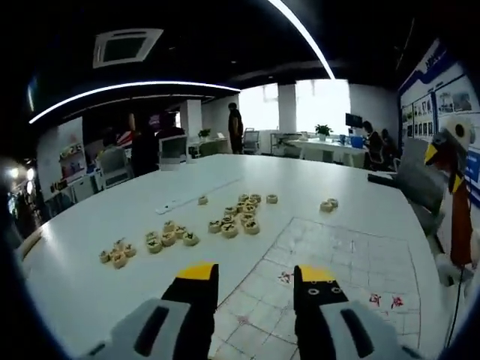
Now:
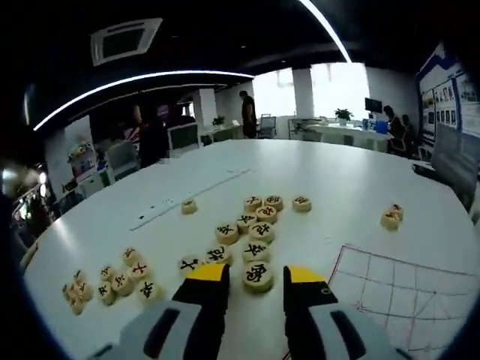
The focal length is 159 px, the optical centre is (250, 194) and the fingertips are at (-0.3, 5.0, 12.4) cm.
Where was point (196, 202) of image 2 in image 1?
[196, 203]
